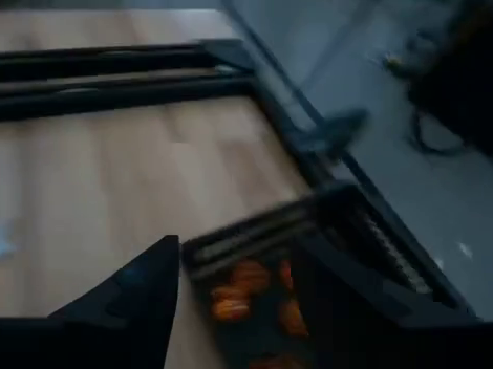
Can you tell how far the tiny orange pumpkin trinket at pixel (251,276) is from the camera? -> 240 mm
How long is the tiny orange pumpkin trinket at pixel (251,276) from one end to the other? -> 28 mm
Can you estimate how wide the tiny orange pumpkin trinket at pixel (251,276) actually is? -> 20 mm
